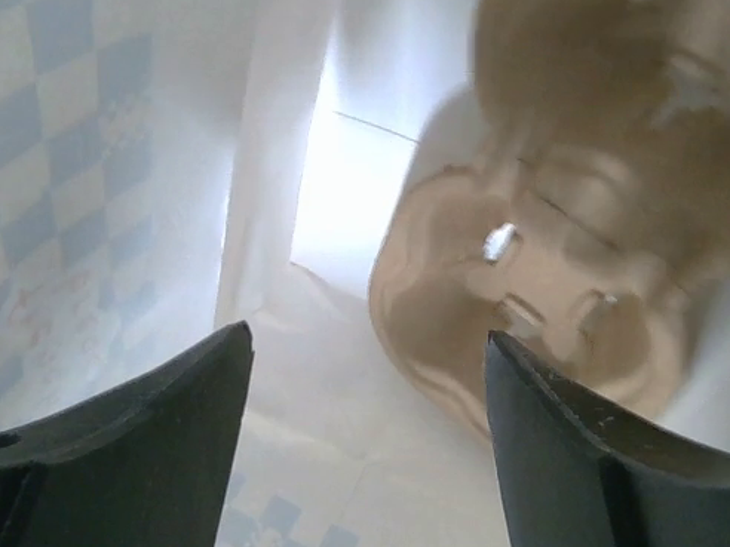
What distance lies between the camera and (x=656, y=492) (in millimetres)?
55

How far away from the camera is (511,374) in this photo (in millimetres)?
118

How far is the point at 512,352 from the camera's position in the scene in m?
0.12

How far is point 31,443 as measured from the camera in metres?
0.08

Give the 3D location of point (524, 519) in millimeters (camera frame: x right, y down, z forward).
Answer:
(30, 47, 108)

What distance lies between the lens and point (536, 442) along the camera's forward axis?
3.86 inches

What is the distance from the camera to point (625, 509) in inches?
2.43

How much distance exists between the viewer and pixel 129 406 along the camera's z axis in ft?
0.31

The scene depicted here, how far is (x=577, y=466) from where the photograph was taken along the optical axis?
7.7 cm

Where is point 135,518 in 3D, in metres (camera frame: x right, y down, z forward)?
(-0.034, 0.036, 0.086)

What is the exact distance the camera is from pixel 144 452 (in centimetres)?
8.8
